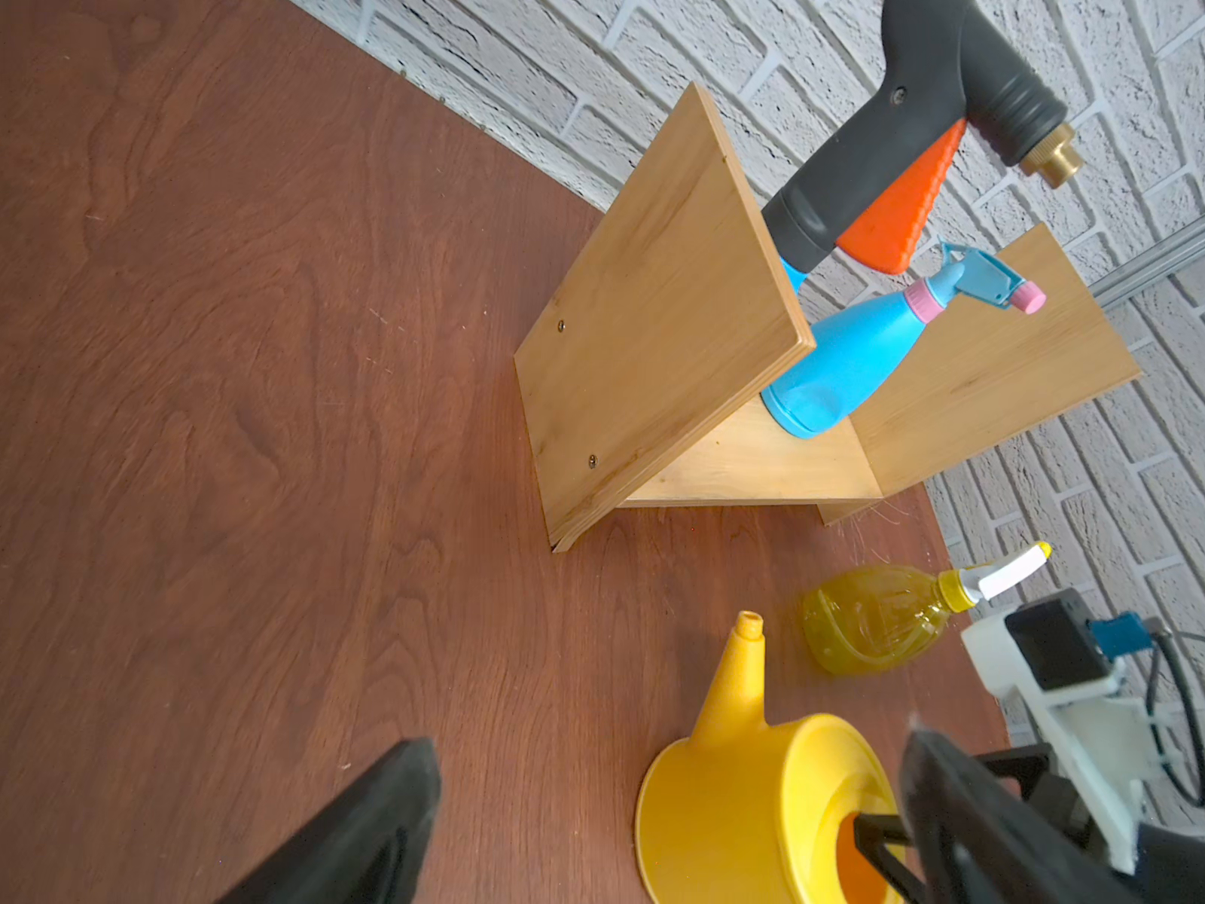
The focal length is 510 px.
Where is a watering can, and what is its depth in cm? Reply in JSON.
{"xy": [753, 795], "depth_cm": 24.7}
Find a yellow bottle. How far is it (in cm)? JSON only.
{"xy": [874, 616], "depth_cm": 43.8}
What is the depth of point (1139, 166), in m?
0.59
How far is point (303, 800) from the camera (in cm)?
21.9
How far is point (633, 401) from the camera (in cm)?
28.0
